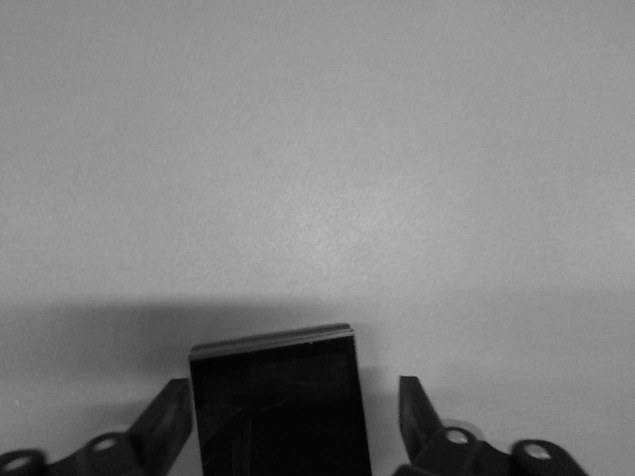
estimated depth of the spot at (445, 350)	189 mm.
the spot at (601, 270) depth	203 mm.
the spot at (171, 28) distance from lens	186 mm.
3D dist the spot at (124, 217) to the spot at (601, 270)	243 mm.
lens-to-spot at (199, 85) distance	185 mm.
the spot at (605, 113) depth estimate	212 mm.
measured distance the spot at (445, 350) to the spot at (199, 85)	177 mm.
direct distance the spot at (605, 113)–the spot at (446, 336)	154 mm.
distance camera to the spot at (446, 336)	190 mm.
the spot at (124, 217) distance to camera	176 mm.
